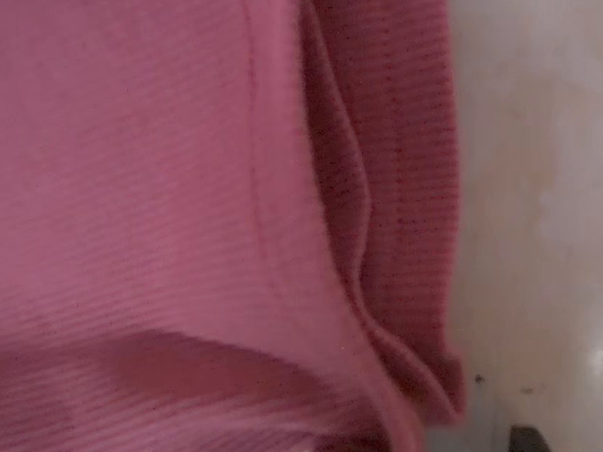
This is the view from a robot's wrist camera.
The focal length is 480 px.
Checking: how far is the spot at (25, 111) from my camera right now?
95 millimetres

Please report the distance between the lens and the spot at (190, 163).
88 millimetres

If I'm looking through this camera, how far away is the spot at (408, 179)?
78 millimetres

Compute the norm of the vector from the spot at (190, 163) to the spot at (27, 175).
30 millimetres

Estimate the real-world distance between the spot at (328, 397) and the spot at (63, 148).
60 millimetres

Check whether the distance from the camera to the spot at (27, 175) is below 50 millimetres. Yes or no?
No

